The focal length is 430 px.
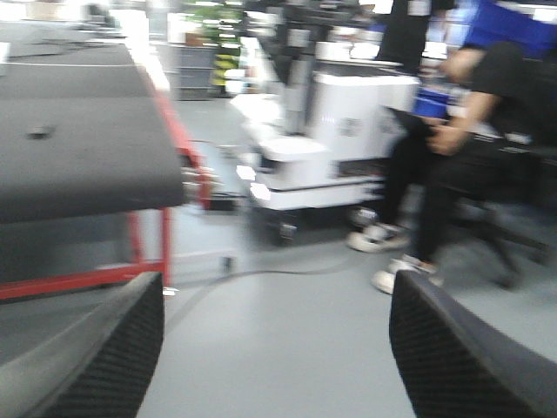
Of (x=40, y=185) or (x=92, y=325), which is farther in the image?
(x=40, y=185)

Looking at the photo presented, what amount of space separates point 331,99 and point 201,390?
1.28 metres

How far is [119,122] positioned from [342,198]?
1.26 metres

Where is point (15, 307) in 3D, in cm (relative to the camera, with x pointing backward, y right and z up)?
(-164.1, -99.6, -43.0)

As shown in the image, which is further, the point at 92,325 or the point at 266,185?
the point at 266,185

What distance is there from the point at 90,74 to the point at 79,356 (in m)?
1.94

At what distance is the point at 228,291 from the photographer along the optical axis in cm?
183.7

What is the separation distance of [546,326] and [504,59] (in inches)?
44.61

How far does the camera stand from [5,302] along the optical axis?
1.66 meters

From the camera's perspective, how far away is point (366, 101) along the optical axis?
199.4 cm

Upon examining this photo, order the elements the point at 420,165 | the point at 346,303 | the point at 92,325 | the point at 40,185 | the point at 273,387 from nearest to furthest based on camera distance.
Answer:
the point at 92,325, the point at 40,185, the point at 273,387, the point at 346,303, the point at 420,165

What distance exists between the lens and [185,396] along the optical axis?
52.91 inches

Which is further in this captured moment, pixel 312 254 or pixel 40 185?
pixel 312 254

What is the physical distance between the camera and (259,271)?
198.9 cm

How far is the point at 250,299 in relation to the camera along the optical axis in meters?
1.80

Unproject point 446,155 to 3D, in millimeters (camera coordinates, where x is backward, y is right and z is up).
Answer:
(-1874, 729, 170)

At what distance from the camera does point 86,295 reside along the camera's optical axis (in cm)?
173.4

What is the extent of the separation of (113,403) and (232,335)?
1.58 metres

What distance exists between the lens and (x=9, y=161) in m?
0.94

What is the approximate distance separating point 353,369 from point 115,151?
1068 mm

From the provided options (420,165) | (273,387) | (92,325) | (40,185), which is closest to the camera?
(92,325)

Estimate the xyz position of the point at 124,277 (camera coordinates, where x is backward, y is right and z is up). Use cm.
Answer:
(-166.0, -59.2, -31.9)

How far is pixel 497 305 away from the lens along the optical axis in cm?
189.3
